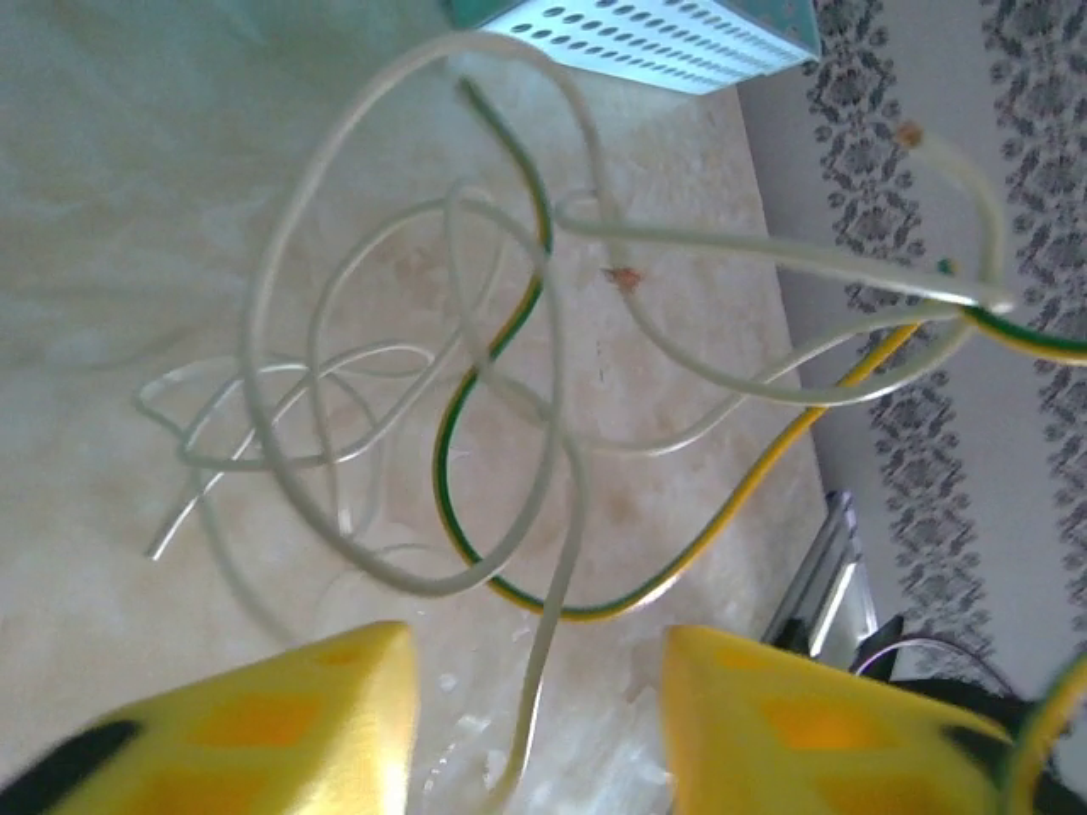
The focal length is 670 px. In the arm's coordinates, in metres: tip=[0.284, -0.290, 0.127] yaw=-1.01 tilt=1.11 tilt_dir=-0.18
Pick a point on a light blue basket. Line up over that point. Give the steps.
Light blue basket: pixel (692, 46)
Going straight down, the gripper lands at: (163, 628)
Gap right in the image ≈ 0.192 m
Gap up in the image ≈ 0.279 m
Image right, in the arm's axes = (cos(yaw), sin(yaw)) = (cos(-1.01), sin(-1.01)) = (0.532, -0.847)
Image up, in the arm's axes = (-sin(yaw), cos(yaw)) = (0.847, 0.532)
Move = gap right * image right + gap up * image up = 0.192 * (0.532, -0.847) + 0.279 * (0.847, 0.532) = (0.338, -0.014) m
New position = tip + move = (0.284, -0.290) + (0.338, -0.014) = (0.622, -0.304) m
Length of the move = sqrt(0.338^2 + (-0.014)^2) = 0.338 m
Lined up before the move (within 0.02 m)? 0.338 >= 0.02, so no
